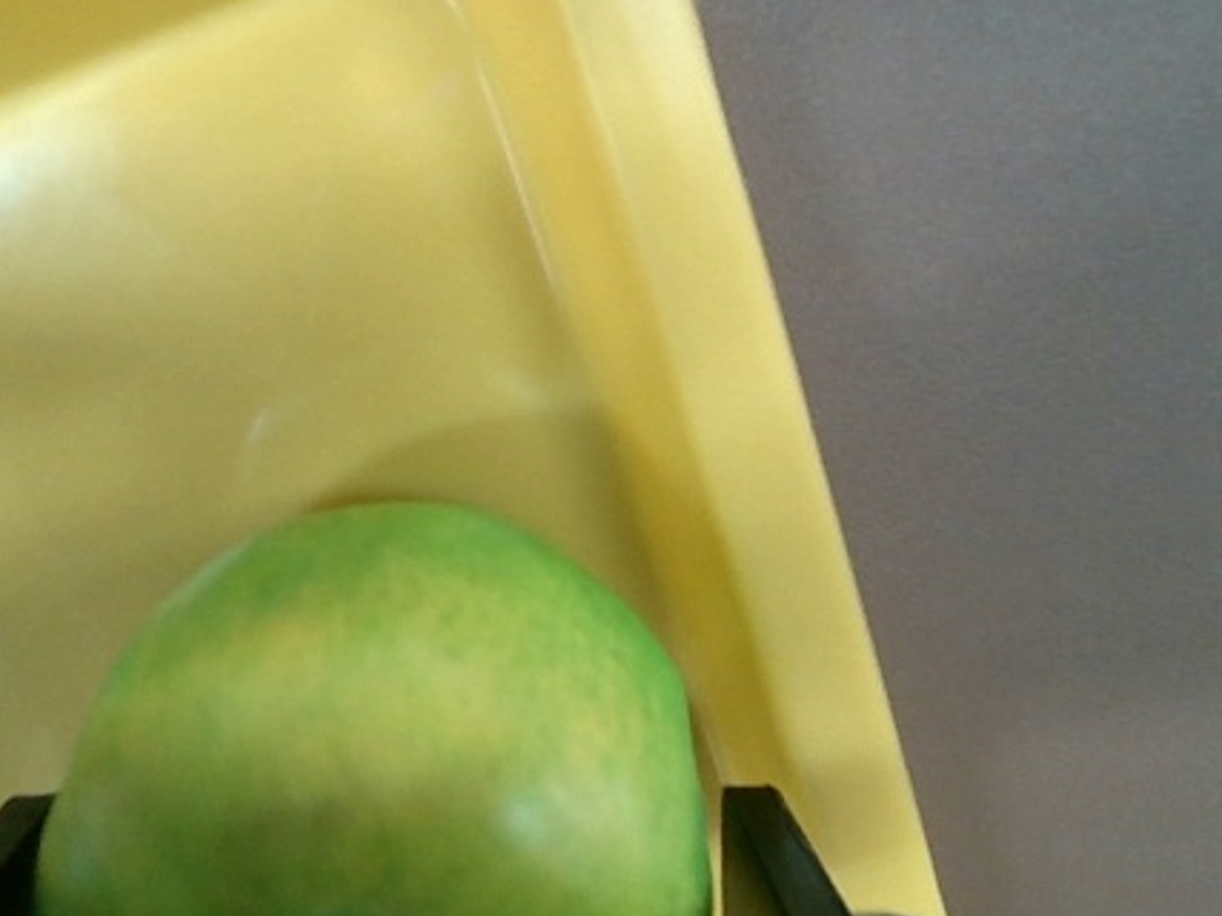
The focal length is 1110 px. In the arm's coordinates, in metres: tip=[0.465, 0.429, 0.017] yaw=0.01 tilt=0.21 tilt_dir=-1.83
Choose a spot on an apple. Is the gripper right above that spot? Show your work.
Apple: at (379, 825)
Going straight down, the gripper lands at: (408, 745)
Offset right in the picture: about 0.005 m (measured parallel to the ground, though from here the point appears left of the landing spot)
Offset up in the picture: about 0.037 m (measured parallel to the ground, though from here the point appears below the landing spot)
Picture right, in the arm's axes = (cos(yaw), sin(yaw)) = (cos(0.01), sin(0.01)) = (1.000, 0.010)
Picture up, in the arm's axes = (-sin(yaw), cos(yaw)) = (-0.010, 1.000)
Move = offset right * picture right + offset up * picture up = 0.005 * (1.000, 0.010) + 0.037 * (-0.010, 1.000) = (0.005, 0.037) m
Target = tip + move = (0.465, 0.429) + (0.005, 0.037) = (0.470, 0.466) m
Distance to move = sqrt(0.005^2 + 0.037^2) = 0.037 m
Lined up (within 0.02 m)? 0.037 >= 0.02, so no
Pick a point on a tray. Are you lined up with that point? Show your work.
Tray: at (198, 147)
Going straight down, the gripper lands at: (408, 745)
Offset right in the picture: about -0.025 m
Offset up in the picture: about 0.095 m
Picture right, in the arm's axes = (cos(yaw), sin(yaw)) = (cos(0.01), sin(0.01)) = (1.000, 0.010)
Picture up, in the arm's axes = (-sin(yaw), cos(yaw)) = (-0.010, 1.000)
Move = offset right * picture right + offset up * picture up = -0.025 * (1.000, 0.010) + 0.095 * (-0.010, 1.000) = (-0.026, 0.095) m
Target = tip + move = (0.465, 0.429) + (-0.026, 0.095) = (0.439, 0.524) m
Distance to move = sqrt((-0.026)^2 + 0.095^2) = 0.098 m
Lined up (within 0.02 m)? 0.098 >= 0.02, so no
